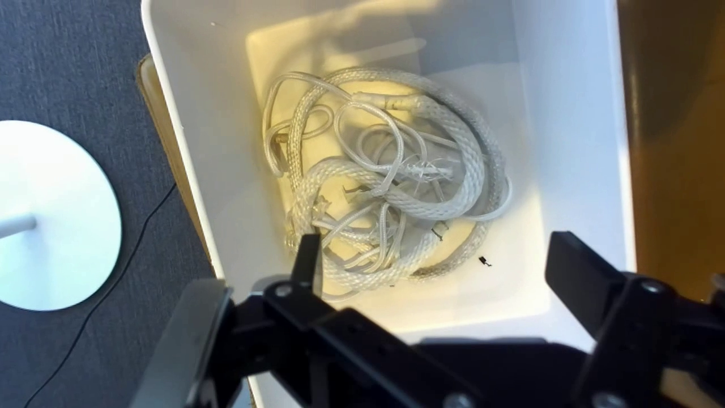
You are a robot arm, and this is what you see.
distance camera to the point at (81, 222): 49.3 inches.
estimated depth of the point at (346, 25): 16.2 inches.
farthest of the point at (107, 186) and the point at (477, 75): The point at (107, 186).
